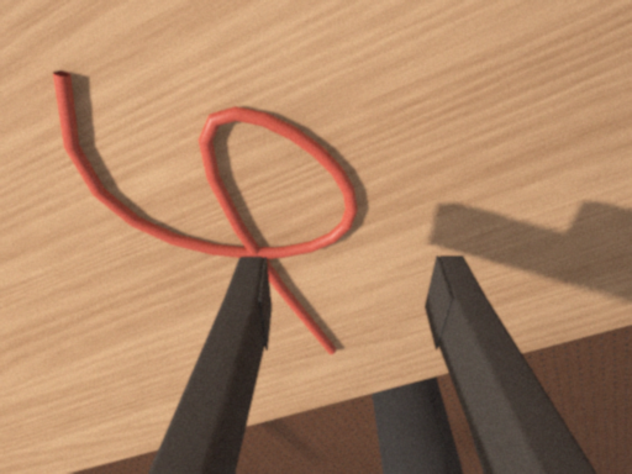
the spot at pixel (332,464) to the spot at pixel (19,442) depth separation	1.882 metres
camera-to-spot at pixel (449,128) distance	0.169 metres
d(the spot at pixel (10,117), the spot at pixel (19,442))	0.269 metres
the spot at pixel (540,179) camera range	0.185 metres
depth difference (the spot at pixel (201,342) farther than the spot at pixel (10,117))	0.087 metres
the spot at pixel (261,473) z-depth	2.238 metres
